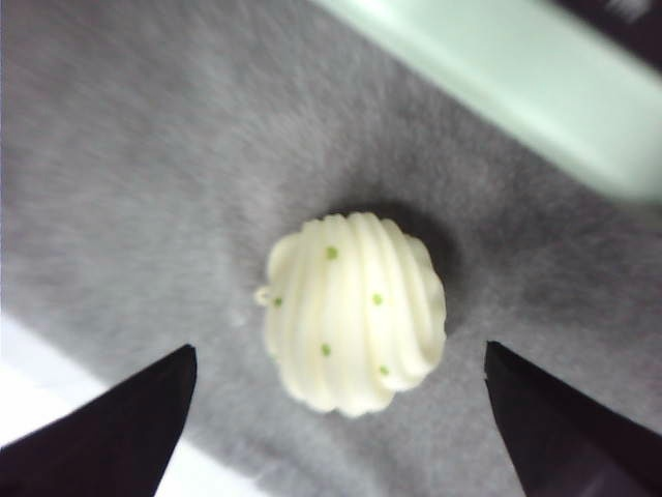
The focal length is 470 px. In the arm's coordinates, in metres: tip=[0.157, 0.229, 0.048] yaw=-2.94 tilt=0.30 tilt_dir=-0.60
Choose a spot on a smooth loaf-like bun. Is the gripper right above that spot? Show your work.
Smooth loaf-like bun: at (353, 297)
Where the gripper would land: (342, 359)
Gap right in the image ≈ 0.003 m
Gap up in the image ≈ 0.018 m
Image right, in the arm's axes = (cos(yaw), sin(yaw)) = (cos(-2.94), sin(-2.94)) = (-0.980, -0.200)
Image up, in the arm's axes = (-sin(yaw), cos(yaw)) = (0.200, -0.980)
Move = gap right × image right + gap up × image up = 0.003 × (-0.980, -0.200) + 0.018 × (0.200, -0.980) = (0.001, -0.018) m
New position = tip + move = (0.157, 0.229) + (0.001, -0.018) = (0.158, 0.211) m
Distance to move = √(0.001² + (-0.018)²) = 0.018 m
Lined up (within 0.02 m)? 0.018 < 0.02, so yes
